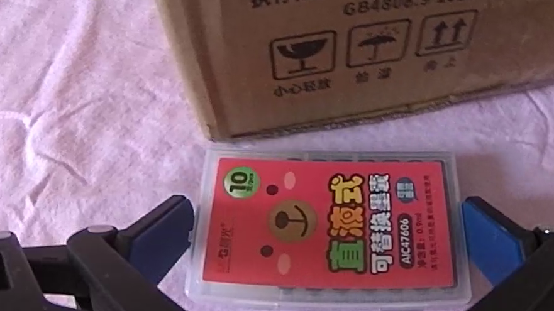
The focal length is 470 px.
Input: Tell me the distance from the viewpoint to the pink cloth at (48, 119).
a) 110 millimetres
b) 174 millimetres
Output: b
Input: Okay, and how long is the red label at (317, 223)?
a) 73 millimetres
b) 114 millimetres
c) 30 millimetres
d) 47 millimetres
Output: a
